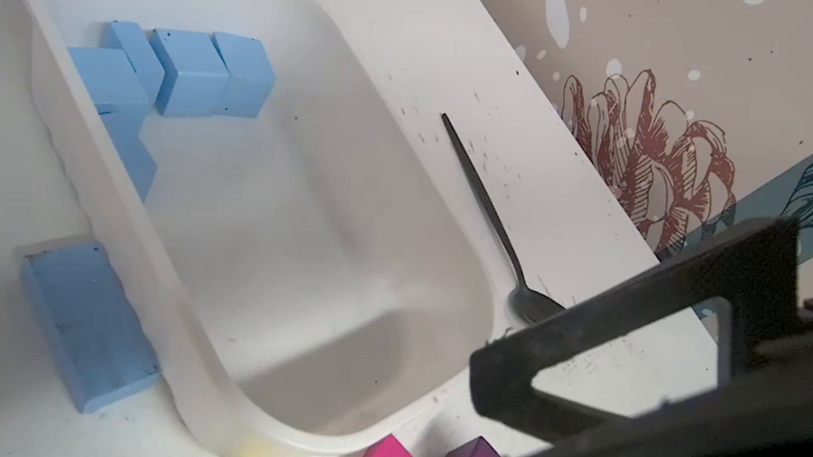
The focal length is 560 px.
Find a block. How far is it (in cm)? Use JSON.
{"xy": [90, 326], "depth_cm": 22.0}
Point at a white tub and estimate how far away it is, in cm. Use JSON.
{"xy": [301, 273], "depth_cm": 30.7}
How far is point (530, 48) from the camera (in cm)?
68.5
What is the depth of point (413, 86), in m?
0.474
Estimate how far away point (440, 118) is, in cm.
47.4
